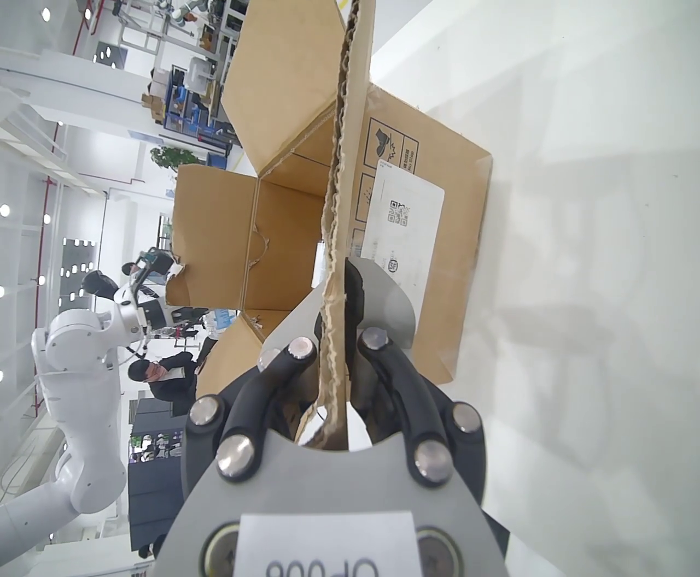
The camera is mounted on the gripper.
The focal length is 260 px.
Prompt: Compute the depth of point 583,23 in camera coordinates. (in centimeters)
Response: 17.6 cm

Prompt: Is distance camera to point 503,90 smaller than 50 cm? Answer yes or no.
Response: yes

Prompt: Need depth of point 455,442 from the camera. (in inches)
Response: 2.5 in

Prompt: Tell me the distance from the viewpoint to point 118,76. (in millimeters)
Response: 4114 mm

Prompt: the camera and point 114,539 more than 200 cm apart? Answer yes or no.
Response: yes

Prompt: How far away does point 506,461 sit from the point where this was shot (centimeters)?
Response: 21.1 cm

